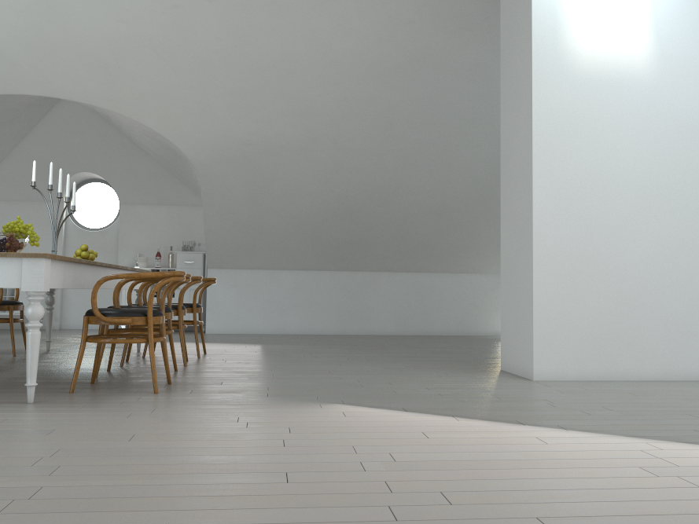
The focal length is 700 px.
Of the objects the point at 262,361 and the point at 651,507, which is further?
the point at 262,361

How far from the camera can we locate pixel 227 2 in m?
6.63

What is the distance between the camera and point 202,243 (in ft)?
34.5

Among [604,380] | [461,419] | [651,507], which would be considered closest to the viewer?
[651,507]

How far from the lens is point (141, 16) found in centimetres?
669

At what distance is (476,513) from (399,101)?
623 cm

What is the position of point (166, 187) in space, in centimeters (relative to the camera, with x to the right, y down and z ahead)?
(-270, -110, 1023)

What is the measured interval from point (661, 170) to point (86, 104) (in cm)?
575

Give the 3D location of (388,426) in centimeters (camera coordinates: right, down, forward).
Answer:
(18, 76, 323)

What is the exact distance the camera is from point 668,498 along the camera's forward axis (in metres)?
2.16

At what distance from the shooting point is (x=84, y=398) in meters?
3.90

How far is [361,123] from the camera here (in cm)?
790

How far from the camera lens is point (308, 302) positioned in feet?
32.6

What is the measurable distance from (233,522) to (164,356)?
2790 millimetres

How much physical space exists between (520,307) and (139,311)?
9.16 ft

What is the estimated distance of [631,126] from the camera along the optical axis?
520 cm

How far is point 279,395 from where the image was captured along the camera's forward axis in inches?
163

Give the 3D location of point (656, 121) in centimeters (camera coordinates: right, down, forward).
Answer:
(231, -106, 523)

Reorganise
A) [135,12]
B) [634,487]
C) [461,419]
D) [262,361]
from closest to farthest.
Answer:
[634,487] → [461,419] → [262,361] → [135,12]

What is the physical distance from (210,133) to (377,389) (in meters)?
4.47

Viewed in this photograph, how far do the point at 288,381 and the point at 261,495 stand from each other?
266cm

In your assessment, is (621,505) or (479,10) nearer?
(621,505)
